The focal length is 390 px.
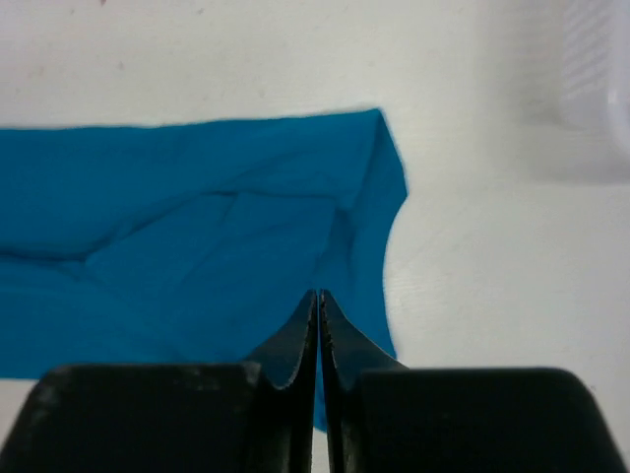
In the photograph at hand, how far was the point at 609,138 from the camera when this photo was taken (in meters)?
0.327

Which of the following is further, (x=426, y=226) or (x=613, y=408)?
(x=613, y=408)

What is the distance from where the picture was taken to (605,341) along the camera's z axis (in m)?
0.360

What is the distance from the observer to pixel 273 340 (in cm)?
9.6

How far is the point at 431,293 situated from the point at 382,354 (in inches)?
10.45

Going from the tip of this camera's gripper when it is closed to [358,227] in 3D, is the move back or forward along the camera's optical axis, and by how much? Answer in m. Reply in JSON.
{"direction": "forward", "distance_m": 0.165}

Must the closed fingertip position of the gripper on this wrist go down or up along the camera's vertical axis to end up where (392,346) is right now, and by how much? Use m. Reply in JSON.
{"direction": "down", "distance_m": 0.074}

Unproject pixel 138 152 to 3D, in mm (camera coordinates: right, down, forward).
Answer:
(-141, -69, 294)

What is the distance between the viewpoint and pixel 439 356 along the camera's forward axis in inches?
13.76

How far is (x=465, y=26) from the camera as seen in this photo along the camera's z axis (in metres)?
0.302

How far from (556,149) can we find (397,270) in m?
0.170

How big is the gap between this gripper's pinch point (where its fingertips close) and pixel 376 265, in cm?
18.5

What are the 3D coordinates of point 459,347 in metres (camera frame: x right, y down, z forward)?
(0.123, 0.095, 0.350)

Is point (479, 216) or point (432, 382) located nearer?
point (432, 382)

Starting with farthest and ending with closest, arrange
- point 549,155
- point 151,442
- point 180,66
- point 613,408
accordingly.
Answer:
1. point 613,408
2. point 549,155
3. point 180,66
4. point 151,442

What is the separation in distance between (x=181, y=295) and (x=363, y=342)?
251 millimetres

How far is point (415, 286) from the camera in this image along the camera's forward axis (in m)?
0.337

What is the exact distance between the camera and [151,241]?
0.298m

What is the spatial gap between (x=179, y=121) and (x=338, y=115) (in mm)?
123

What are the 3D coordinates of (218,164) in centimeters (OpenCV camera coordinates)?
(-8.1, -6.0, 29.7)

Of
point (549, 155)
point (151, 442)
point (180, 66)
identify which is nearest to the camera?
point (151, 442)

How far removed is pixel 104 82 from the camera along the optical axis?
0.290 meters

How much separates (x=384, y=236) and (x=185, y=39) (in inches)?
8.51

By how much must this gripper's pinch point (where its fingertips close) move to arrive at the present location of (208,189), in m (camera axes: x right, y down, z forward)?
(-0.087, -0.059, 0.149)

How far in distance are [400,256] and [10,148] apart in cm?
31.5

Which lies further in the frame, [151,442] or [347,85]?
[347,85]

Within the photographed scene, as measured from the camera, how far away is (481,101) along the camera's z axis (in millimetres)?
314
